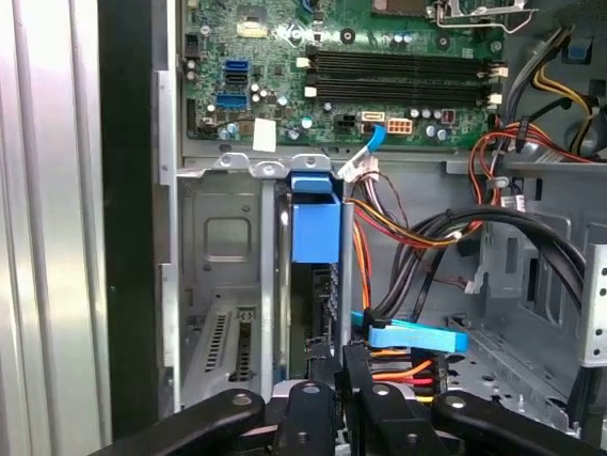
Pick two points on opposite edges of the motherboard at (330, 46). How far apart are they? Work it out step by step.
Actual span ≈ 24.6 cm
Opposite edges: (185, 46), (501, 46)
Span in pixels = 501 − 185 = 316 px
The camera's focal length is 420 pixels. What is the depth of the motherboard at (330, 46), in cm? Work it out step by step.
Distance = focal length × actual span ÷ span in pixels = 420 × 24.6 ÷ 316 = 32.7 cm
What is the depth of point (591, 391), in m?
0.225
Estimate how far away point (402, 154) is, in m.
0.348
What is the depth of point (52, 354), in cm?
34.3
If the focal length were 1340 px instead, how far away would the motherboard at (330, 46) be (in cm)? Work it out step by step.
Distance = focal length × actual span ÷ span in pixels = 1340 × 24.6 ÷ 316 = 104.3 cm
